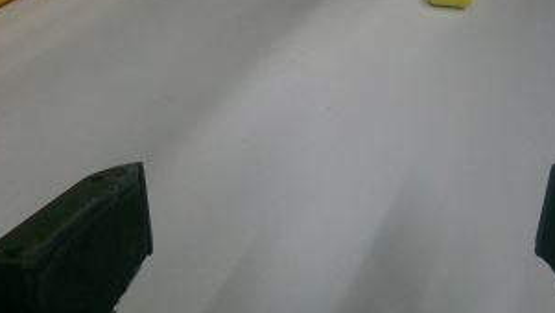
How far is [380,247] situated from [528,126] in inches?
4.01

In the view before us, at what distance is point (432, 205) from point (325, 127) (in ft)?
0.177

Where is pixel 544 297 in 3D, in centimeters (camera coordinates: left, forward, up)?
(-9.5, 13.5, -5.0)

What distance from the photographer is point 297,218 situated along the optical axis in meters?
0.146

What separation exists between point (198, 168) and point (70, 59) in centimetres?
8.0

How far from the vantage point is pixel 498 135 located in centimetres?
17.6

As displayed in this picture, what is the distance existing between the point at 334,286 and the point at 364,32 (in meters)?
0.135

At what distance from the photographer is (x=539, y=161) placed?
0.170 metres

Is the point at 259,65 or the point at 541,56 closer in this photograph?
the point at 259,65

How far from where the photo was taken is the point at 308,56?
0.637 ft

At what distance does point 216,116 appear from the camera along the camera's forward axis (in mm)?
169

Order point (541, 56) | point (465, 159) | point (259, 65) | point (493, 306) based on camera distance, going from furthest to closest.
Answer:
point (541, 56)
point (259, 65)
point (465, 159)
point (493, 306)

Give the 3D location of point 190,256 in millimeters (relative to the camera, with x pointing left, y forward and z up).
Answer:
(28, 136, -33)

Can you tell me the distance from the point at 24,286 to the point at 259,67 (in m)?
0.148

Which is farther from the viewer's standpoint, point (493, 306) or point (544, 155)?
point (544, 155)

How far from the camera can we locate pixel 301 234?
0.143 m

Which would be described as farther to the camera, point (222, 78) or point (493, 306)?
point (222, 78)

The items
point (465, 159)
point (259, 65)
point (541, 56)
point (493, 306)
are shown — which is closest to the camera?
point (493, 306)

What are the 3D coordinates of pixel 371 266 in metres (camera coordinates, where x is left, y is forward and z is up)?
(-0.033, 0.138, -0.038)

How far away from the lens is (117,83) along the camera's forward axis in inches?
6.90

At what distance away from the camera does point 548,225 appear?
7.5cm

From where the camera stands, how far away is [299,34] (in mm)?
203
